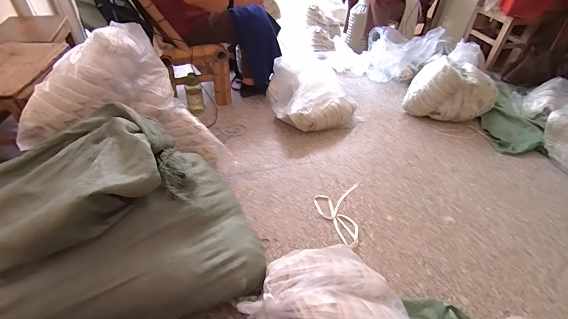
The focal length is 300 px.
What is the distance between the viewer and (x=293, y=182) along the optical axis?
1.247 meters

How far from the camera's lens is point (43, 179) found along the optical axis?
67.1 cm

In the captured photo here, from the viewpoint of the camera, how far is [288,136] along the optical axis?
4.818ft

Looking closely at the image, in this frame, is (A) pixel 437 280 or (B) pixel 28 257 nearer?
(B) pixel 28 257

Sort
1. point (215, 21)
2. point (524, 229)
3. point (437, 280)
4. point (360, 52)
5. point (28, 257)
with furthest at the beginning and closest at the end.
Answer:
point (360, 52) → point (215, 21) → point (524, 229) → point (437, 280) → point (28, 257)

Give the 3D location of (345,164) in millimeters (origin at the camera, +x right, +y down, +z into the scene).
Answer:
(275, 24, 1328)

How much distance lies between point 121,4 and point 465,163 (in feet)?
5.371

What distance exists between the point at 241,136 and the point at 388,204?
2.368 ft

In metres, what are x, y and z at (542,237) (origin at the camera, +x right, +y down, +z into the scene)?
(0.935, 0.285, 1.083)

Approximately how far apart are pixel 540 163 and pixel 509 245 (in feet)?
1.837

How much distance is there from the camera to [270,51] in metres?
1.596

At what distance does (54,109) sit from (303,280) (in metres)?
0.794

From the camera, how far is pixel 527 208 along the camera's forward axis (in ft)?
3.896

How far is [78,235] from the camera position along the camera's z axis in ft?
2.034

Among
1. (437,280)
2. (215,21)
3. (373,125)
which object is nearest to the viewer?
(437,280)

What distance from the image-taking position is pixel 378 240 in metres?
1.060

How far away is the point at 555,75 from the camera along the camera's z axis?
1705 millimetres

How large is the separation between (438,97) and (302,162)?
781 mm

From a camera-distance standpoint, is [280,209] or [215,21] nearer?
[280,209]

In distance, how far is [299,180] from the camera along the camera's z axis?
1.260 meters

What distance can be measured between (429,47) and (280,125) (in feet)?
3.641

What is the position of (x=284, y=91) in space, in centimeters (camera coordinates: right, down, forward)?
(0.4, -35.6, 156.3)
